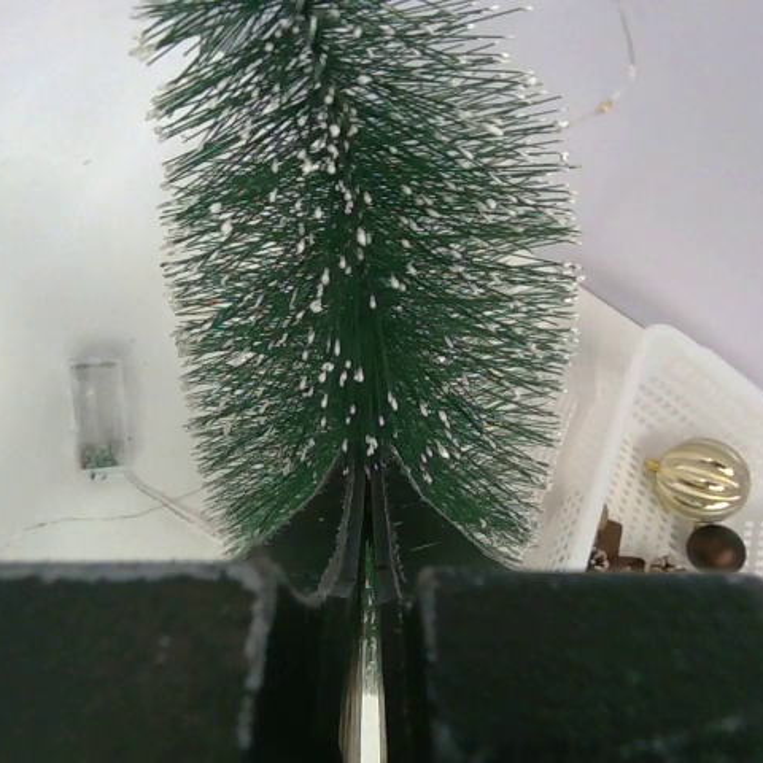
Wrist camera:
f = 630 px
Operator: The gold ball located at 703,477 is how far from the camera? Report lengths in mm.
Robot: 534 mm.
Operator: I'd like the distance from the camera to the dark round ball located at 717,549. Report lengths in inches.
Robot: 21 in.
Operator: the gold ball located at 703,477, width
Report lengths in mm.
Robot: 76 mm.
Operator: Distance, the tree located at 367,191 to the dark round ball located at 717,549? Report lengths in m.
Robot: 0.54 m.
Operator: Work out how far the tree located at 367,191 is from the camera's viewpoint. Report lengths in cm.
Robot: 14 cm.
